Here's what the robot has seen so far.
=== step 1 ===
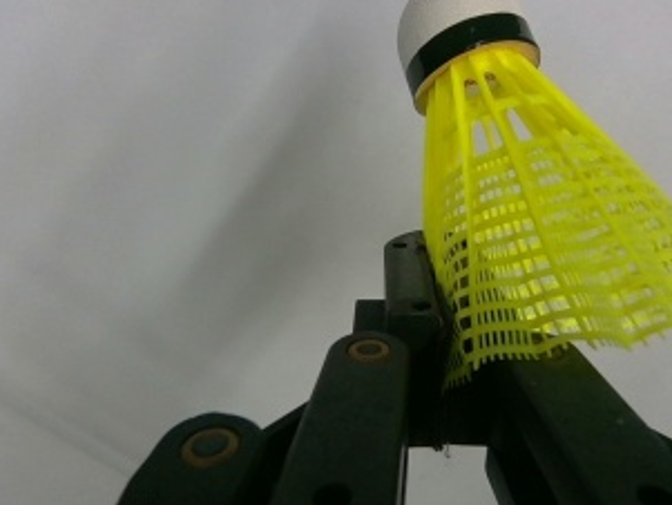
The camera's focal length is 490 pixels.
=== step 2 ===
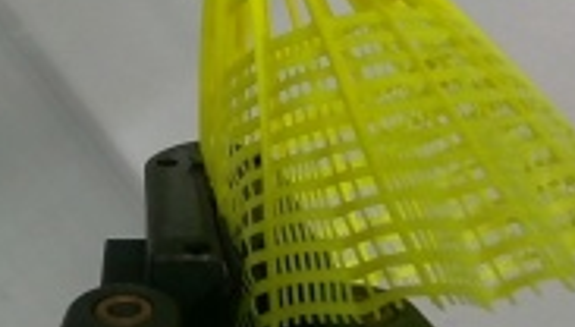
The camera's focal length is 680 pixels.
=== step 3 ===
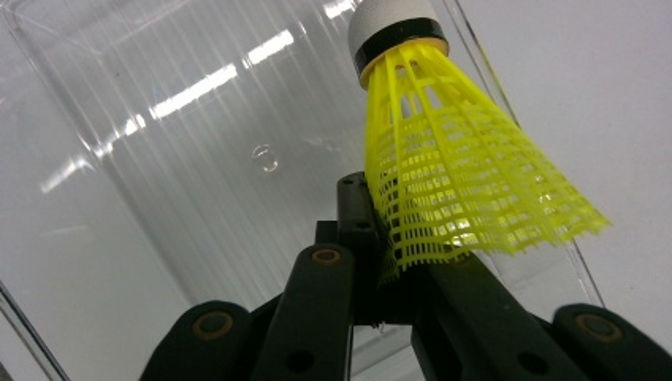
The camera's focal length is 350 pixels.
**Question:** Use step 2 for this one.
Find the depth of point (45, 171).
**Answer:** Approximately 233 mm

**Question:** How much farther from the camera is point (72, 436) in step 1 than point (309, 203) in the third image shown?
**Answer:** 30 mm

